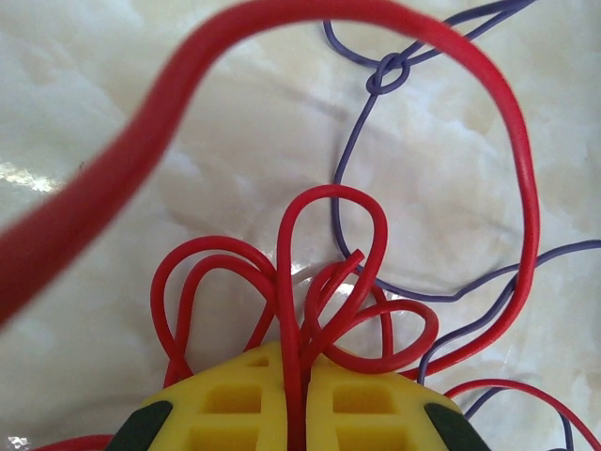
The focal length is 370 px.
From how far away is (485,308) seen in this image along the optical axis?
4.64 inches

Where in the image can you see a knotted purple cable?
(390, 70)

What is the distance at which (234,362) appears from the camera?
80 mm

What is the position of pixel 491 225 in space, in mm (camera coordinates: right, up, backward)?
(63, 1, -117)

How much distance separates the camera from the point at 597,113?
13.0cm

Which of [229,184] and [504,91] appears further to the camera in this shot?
[504,91]

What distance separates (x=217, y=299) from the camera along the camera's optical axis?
0.293 ft

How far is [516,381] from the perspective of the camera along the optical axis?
123mm

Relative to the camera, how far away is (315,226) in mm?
97

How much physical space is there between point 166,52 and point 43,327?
0.065 meters

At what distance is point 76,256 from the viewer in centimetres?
7.9

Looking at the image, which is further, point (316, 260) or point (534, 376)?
point (534, 376)

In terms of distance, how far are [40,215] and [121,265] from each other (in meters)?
0.019

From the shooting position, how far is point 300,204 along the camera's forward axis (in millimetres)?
82

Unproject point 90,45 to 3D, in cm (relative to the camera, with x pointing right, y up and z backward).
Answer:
(-4.3, 3.9, -7.7)

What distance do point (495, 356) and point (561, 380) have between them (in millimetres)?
35

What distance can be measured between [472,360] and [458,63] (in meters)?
0.092
